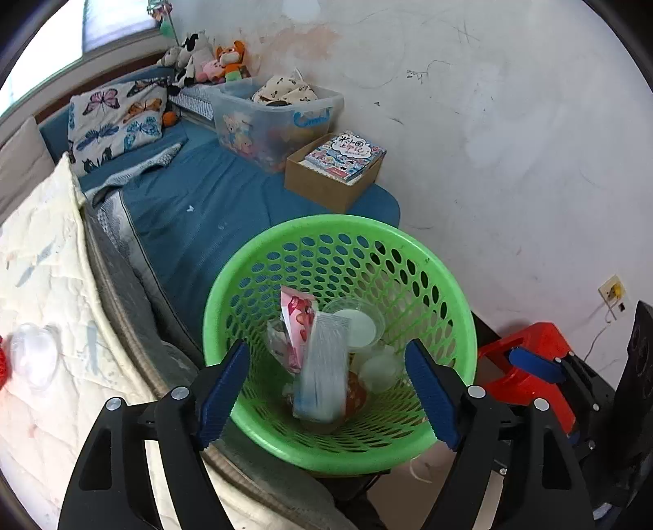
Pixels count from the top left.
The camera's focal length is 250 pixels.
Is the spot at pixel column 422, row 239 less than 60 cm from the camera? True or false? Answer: false
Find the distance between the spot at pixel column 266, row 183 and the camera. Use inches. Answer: Approximately 28.4 in.
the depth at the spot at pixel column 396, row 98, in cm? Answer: The camera is 59.0 cm from the spot at pixel column 396, row 98.
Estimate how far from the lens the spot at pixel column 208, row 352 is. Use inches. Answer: 7.2 in or so.
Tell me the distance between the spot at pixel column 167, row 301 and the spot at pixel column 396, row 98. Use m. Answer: That's roughly 0.824 m.
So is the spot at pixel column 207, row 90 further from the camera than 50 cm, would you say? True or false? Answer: true
